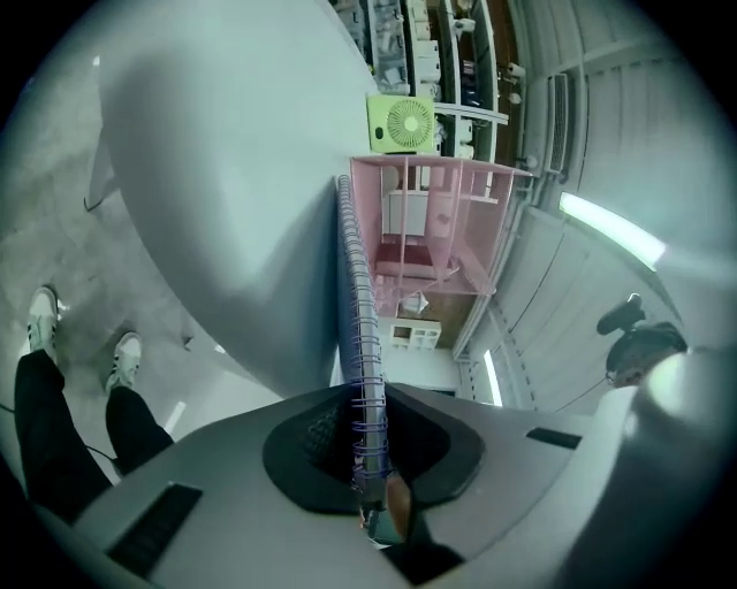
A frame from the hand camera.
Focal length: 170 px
Question: Distance, the point at [287, 150] to the point at [496, 322] in cm?
Answer: Around 353.2 centimetres.

Question: Assess if the point at [418, 184] is at a larger distance from the camera than the point at [287, 150]. Write 1 for yes and 0 for no.
Answer: 1

Question: I'd like to know the distance between the point at [274, 213] and the point at [268, 177]. Use cm.
Answer: Around 2.3 centimetres.

Question: what is distance of the point at [268, 177] to the camera
Use cm.
Answer: Around 8.6 centimetres.

Question: am i right that the point at [496, 322] is further from camera than the point at [274, 213]
Write 1 for yes and 0 for no.
Answer: 1

Question: i need the depth for the point at [275, 178]
Use cm.
Answer: Around 9.2 centimetres.

Question: The point at [418, 184] to the point at [275, 178], how far in cm?
Answer: Around 217.0 centimetres.

Question: What's the camera's distance to the point at [394, 322] in cm?
Answer: Around 386.6 centimetres.

